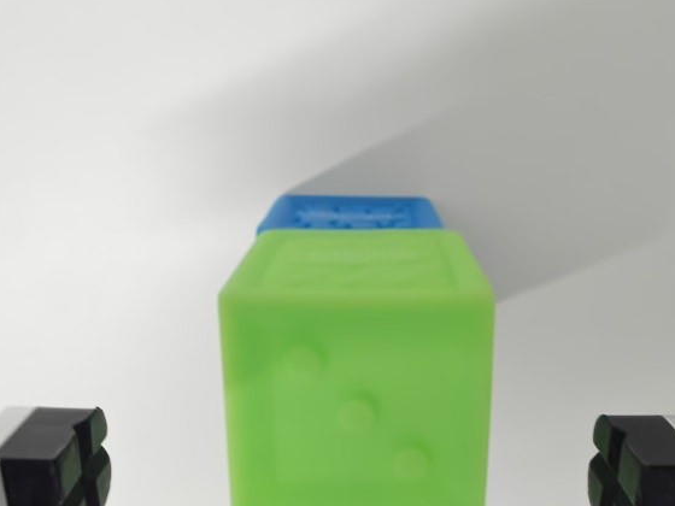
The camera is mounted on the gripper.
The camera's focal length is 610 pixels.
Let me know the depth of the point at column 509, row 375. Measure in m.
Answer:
The camera is 0.231 m from the point at column 509, row 375.
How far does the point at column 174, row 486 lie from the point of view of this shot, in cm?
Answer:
It's 25.1 cm away.
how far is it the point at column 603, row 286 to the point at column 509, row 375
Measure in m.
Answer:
Roughly 0.048 m.
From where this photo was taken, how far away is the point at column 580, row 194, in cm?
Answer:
Looks like 21.1 cm.
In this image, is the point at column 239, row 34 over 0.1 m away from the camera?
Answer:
Yep
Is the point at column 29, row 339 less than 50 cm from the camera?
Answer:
Yep
